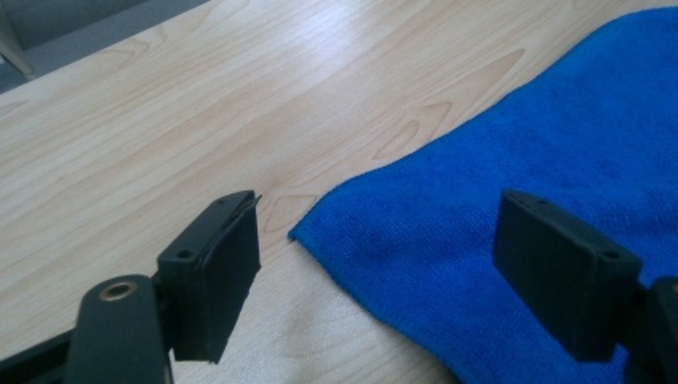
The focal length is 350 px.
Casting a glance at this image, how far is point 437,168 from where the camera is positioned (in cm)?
18.0

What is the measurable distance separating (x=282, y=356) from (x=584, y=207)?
6.06 inches

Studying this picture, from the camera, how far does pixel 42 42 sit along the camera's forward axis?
1.16 metres

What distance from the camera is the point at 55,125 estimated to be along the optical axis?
0.21 metres

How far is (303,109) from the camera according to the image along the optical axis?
0.21 meters

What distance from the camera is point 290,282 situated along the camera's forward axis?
0.513 ft

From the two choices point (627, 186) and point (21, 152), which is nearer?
point (627, 186)

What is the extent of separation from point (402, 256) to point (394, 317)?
0.03m

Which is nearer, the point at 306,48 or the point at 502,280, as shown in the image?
the point at 502,280

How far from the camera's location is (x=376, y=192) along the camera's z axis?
16.3 cm

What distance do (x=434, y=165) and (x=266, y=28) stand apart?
158 mm

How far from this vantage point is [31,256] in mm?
166

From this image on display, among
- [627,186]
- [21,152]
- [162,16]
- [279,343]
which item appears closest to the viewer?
[279,343]

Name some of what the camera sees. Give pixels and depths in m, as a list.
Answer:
- table (200,112): 0.208 m
- cloth (450,228): 0.156 m

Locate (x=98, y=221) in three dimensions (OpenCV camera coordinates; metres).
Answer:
(-0.122, 0.015, 0.174)

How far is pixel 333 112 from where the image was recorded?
205mm

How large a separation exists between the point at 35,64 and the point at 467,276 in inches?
57.93

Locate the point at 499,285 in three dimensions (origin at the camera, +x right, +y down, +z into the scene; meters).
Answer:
(0.070, 0.041, 0.150)
